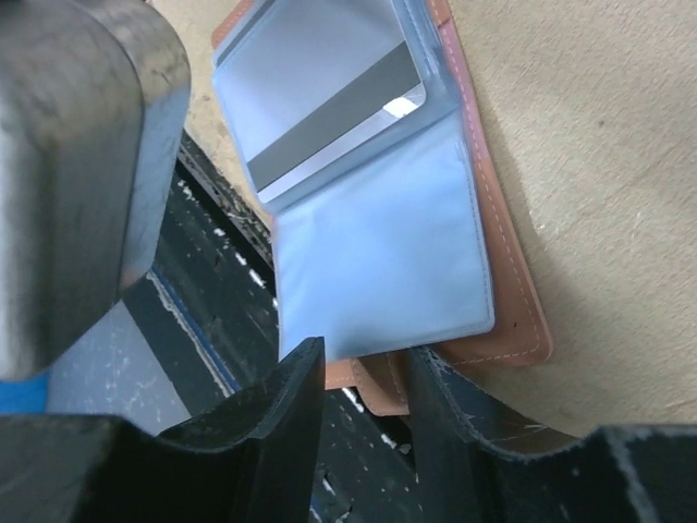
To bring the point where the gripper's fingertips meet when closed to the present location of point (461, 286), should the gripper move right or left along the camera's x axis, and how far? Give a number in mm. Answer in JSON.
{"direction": "right", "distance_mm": 28}

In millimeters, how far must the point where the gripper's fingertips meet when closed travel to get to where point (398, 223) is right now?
42

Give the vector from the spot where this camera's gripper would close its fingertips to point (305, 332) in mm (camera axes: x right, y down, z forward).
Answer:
(-20, -2, 27)

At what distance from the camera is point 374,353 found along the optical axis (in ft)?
0.510

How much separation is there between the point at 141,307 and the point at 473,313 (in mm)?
234

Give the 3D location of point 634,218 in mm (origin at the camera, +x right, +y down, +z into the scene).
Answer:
(70, -11, 112)

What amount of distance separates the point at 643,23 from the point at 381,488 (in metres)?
0.171

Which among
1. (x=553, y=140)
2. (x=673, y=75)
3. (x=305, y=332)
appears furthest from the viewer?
(x=305, y=332)

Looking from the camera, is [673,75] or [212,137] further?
[212,137]

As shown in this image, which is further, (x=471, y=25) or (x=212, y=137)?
(x=212, y=137)

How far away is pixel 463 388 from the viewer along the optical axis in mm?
97

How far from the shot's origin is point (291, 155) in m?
0.172

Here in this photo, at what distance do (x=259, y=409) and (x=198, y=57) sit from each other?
0.198 meters

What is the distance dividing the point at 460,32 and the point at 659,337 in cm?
9.9

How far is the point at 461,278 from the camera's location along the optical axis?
0.136m

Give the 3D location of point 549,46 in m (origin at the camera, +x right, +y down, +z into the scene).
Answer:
(0.052, -0.056, 0.120)

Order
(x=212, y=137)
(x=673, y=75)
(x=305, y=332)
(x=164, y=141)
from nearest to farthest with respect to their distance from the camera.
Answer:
(x=164, y=141), (x=673, y=75), (x=305, y=332), (x=212, y=137)

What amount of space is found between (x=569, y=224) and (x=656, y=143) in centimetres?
2.8

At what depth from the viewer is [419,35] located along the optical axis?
0.435ft

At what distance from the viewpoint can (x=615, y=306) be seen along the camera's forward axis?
11.8 centimetres

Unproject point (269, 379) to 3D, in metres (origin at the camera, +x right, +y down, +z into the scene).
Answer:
(-0.017, 0.026, 0.103)

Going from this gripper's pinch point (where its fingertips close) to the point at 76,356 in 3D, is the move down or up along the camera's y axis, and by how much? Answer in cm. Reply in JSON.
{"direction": "down", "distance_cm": 5.2}

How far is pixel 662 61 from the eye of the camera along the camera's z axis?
10.4 cm

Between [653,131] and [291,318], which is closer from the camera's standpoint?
[653,131]

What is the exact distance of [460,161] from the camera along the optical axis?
0.136m

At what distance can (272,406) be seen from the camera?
3.42 inches

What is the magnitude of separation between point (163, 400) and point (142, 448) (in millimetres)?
288
